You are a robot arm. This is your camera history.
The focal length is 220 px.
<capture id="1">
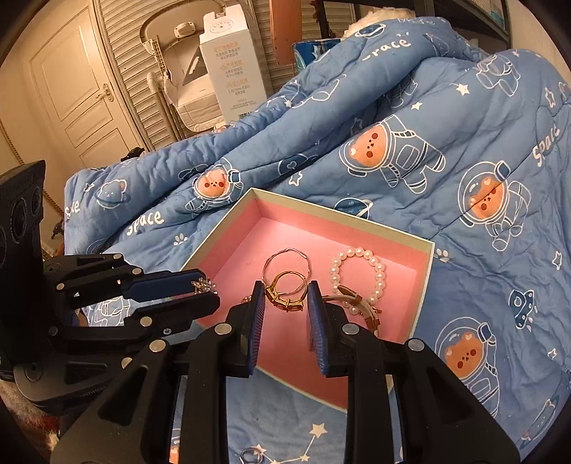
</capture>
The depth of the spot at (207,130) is 1035 mm.
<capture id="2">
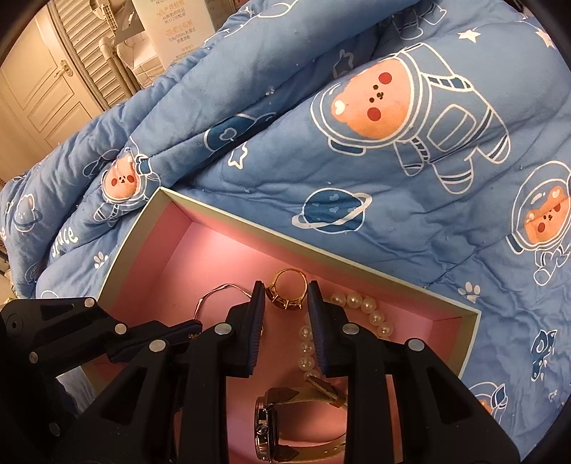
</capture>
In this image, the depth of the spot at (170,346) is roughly 68 mm.
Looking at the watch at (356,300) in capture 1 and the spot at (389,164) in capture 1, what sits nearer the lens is the watch at (356,300) in capture 1.
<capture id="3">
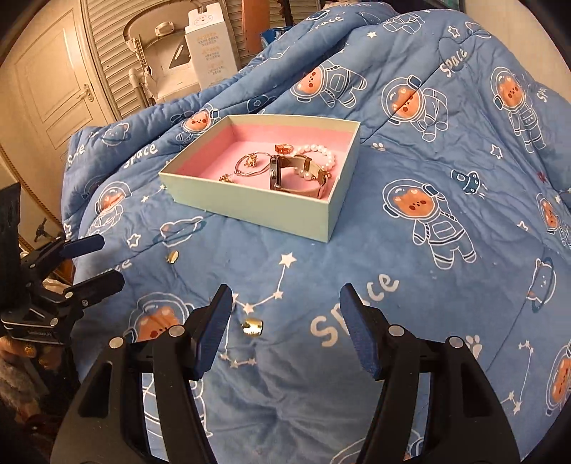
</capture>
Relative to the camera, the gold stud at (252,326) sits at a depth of 148 mm.
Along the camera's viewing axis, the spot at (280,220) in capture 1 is 266 mm out.
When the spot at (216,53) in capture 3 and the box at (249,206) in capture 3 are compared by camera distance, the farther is the spot at (216,53) in capture 3.
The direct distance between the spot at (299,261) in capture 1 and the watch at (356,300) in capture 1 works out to 79 mm.
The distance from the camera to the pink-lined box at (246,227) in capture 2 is 110 mm.
